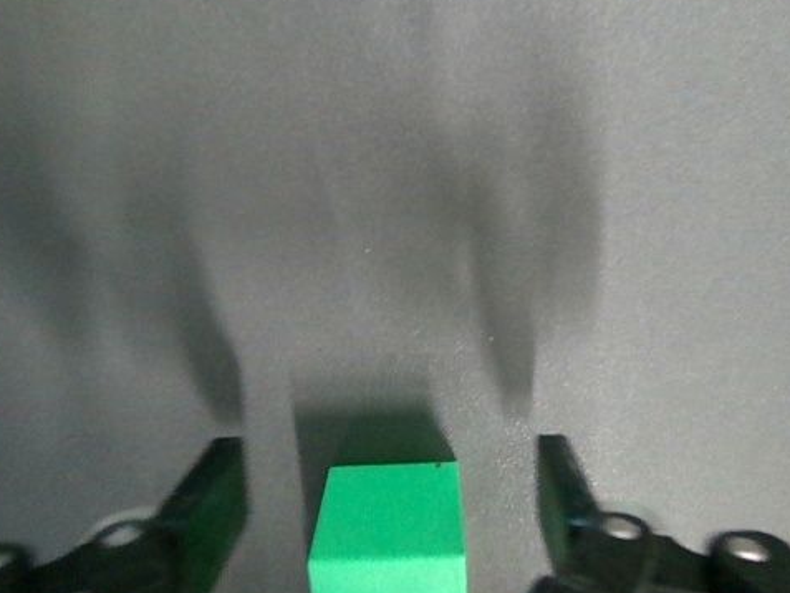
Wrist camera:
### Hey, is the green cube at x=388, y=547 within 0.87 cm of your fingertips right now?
no

